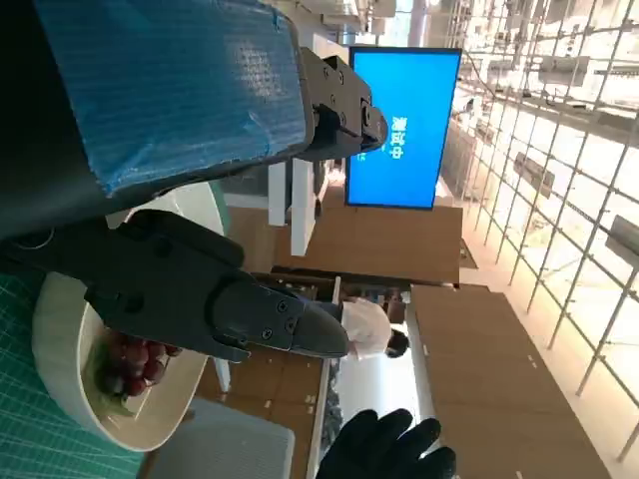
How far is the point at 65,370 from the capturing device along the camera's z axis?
22.4 centimetres

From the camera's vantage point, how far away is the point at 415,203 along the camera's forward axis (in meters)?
1.231

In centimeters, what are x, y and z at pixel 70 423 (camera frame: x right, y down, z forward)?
(-19.1, 14.0, 29.9)

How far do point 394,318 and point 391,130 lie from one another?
1.623 meters

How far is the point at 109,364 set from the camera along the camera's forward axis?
0.320 meters

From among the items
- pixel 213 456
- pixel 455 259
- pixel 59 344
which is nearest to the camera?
pixel 59 344

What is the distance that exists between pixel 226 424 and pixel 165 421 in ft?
2.155

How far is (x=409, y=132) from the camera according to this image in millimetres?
1089

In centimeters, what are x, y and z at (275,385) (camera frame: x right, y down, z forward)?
(-21.4, 71.5, 194.5)

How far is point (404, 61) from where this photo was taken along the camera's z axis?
0.978 meters

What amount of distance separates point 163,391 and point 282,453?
2.132ft

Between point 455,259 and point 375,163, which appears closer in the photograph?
point 375,163

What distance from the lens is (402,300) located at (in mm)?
2519

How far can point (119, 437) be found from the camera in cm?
28.9

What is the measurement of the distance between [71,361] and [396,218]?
8.545 ft

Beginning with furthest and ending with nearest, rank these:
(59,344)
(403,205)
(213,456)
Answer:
(403,205)
(213,456)
(59,344)

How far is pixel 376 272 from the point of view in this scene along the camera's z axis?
262.8 centimetres

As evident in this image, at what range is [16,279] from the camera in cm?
23.8

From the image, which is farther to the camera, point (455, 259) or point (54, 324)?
point (455, 259)

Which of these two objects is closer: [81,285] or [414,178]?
[81,285]

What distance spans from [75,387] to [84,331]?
84mm

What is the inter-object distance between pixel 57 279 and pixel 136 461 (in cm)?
26.3

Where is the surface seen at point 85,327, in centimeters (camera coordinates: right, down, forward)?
(-17.9, 6.6, 29.8)
